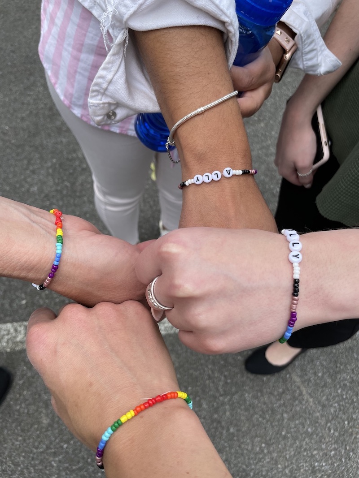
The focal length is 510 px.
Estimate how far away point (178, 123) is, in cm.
35.5
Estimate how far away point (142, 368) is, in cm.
35.2
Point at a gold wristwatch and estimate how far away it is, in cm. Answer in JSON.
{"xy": [286, 47], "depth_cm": 40.5}
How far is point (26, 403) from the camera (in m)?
0.623
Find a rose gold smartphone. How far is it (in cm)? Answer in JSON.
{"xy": [320, 139], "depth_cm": 46.7}
